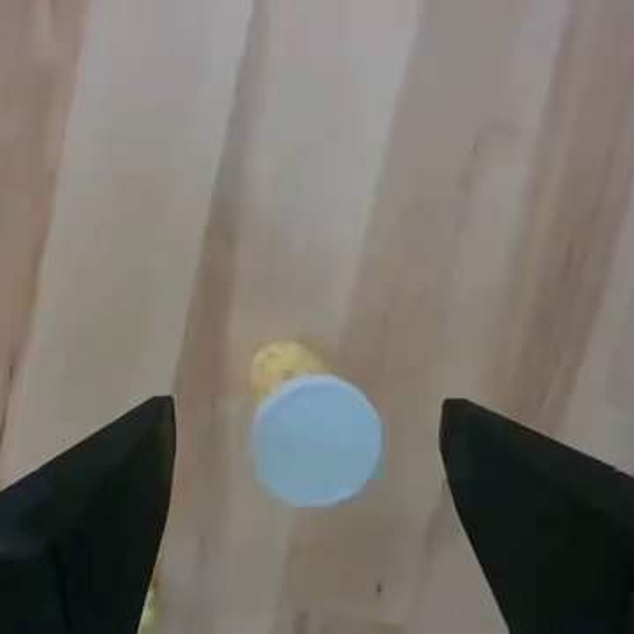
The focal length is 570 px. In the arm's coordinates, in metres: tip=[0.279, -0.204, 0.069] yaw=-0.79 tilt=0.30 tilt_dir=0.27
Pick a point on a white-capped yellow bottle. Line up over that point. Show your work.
White-capped yellow bottle: pixel (317, 437)
Spot straight below the gripper: (305, 415)
Gap right in the image ≈ 0.002 m
Gap up in the image ≈ -0.005 m
Image right, in the arm's axes = (cos(yaw), sin(yaw)) = (cos(-0.79), sin(-0.79)) = (0.704, -0.710)
Image up, in the arm's axes = (-sin(yaw), cos(yaw)) = (0.710, 0.704)
Move = gap right × image right + gap up × image up = 0.002 × (0.704, -0.710) + (-0.005) × (0.710, 0.704) = (-0.002, -0.005) m
Goal = tip + move = (0.279, -0.204) + (-0.002, -0.005) = (0.277, -0.209) m
Distance to move = √((-0.002)² + (-0.005)²) = 0.005 m
Lined up to begin with (within 0.02 m)? 0.005 < 0.02, so yes
